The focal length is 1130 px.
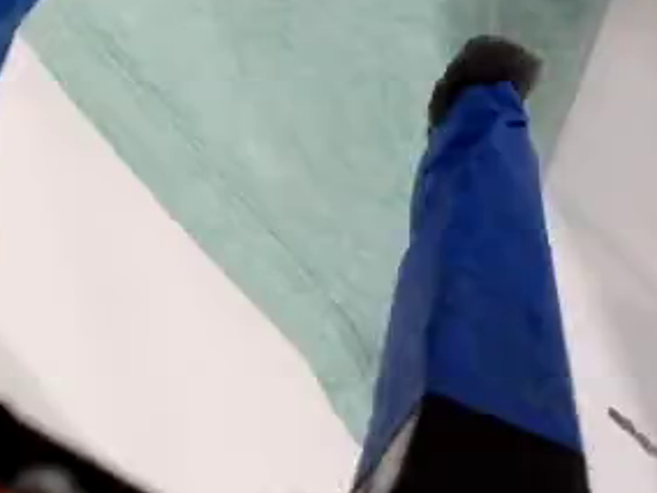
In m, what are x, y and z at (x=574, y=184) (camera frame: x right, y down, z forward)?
(0.058, -0.015, 0.264)

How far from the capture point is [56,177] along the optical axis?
366mm

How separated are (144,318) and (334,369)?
0.235 feet

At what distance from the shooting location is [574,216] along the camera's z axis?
26.7 centimetres

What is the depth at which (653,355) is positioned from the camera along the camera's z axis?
26.8 cm

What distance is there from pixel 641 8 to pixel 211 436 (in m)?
0.192

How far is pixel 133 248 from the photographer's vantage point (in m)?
0.357

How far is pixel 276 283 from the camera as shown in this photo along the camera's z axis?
32.5cm

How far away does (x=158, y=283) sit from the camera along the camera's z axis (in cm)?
35.5

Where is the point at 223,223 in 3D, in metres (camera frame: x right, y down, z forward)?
(-0.030, -0.007, 0.326)

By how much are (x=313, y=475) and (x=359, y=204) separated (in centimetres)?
9.0

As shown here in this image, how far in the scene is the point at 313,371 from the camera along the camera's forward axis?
32.8 centimetres

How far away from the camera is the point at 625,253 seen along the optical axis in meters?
0.263

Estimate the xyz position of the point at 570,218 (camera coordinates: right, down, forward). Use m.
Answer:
(0.058, -0.006, 0.268)

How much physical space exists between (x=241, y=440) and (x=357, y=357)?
0.185ft

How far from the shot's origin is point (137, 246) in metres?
0.356
